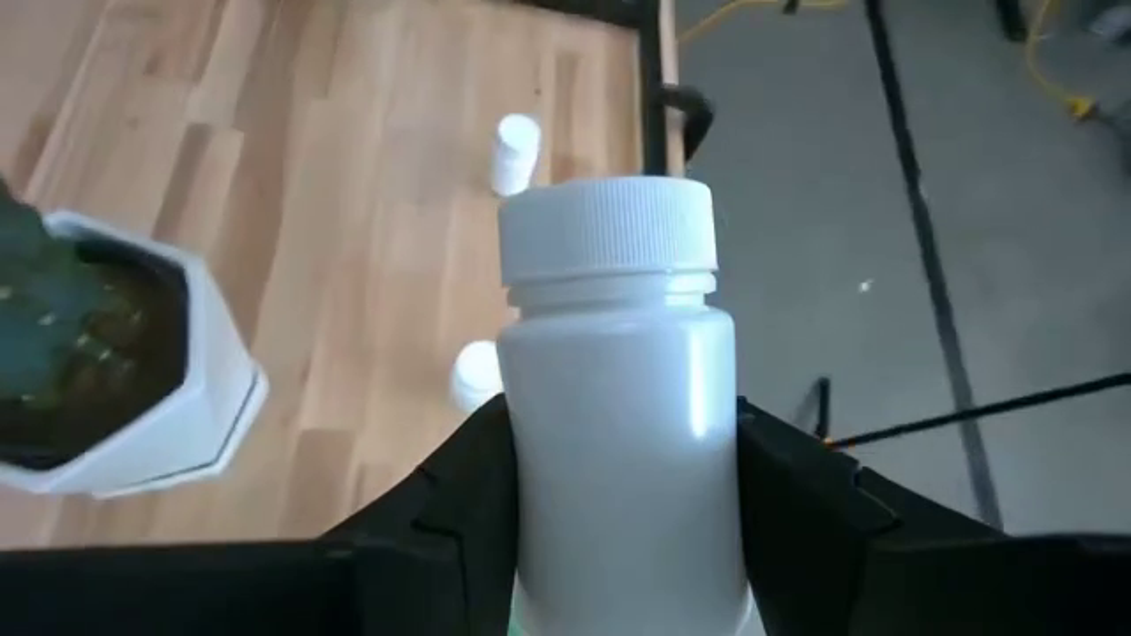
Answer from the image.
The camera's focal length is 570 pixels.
camera to the bottle @ x=619, y=343 distance pls
No need to be exact. about 8 cm
Does the white cap @ x=626, y=223 measure less than 3 cm from side to side? (yes/no) yes
What's the end-to-end length of the white cap @ x=626, y=223? No need to be exact. about 3 cm
